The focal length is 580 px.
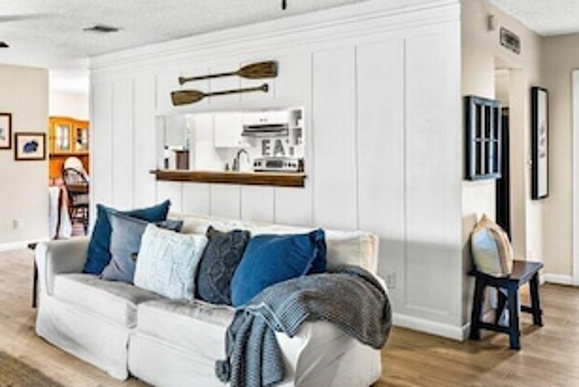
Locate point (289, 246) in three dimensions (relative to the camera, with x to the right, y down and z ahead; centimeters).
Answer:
(-2, 27, 310)

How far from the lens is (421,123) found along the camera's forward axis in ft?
14.2

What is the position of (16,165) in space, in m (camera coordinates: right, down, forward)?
(-3.50, -0.35, 6.97)

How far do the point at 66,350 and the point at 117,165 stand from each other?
2.95 metres

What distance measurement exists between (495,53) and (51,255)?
12.0 ft

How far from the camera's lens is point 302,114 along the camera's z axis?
194 inches

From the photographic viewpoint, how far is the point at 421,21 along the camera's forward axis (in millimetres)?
4273

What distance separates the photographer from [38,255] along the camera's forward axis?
12.4ft

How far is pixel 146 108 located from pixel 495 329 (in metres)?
3.69

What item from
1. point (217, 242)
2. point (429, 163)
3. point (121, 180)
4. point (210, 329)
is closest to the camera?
point (210, 329)

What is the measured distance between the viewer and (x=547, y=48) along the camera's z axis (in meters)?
6.15

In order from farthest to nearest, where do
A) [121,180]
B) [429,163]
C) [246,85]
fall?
[121,180], [246,85], [429,163]

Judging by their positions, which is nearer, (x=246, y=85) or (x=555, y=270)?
(x=246, y=85)

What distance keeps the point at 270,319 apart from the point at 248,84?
10.00ft

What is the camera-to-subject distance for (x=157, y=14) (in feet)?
14.9

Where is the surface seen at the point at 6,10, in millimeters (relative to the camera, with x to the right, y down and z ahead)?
(-2215, -1440, 4178)

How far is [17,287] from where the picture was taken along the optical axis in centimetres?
506

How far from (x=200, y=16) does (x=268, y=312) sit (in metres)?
2.94

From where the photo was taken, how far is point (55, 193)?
323 inches

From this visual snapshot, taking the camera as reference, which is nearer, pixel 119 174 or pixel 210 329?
pixel 210 329

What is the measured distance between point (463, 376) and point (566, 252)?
10.0 feet

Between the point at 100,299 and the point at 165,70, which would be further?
the point at 165,70

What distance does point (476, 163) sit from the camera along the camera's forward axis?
4302 mm
